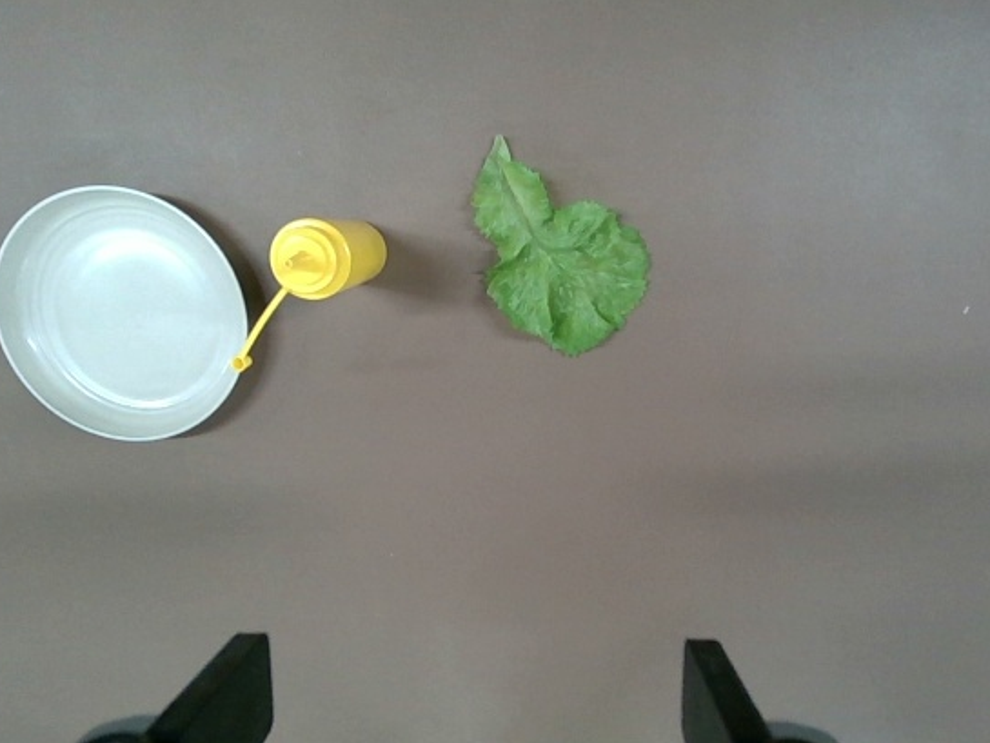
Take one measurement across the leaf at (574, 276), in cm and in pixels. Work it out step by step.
Physical size ≈ 14.4 cm
Endpoints: (474, 209), (629, 313)
Size in pixels = √((629 - 474)² + (313 - 209)²) = 187 px
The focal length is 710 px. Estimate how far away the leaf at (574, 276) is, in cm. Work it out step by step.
Depth = focal length × physical size / size in pixels = 710 × 14.4 / 187 = 54.7 cm
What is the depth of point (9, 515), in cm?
61.0
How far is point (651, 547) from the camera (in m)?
0.606
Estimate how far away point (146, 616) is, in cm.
63.2
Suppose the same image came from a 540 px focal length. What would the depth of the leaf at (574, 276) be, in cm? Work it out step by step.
Depth = focal length × physical size / size in pixels = 540 × 14.4 / 187 = 41.6 cm
